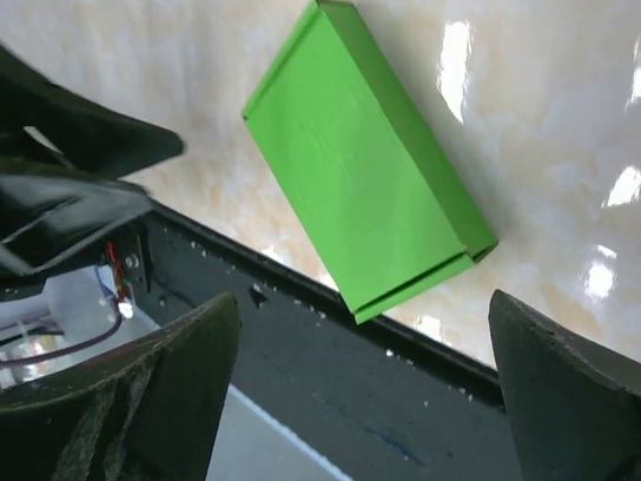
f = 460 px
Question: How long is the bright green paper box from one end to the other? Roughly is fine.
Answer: 13 cm.

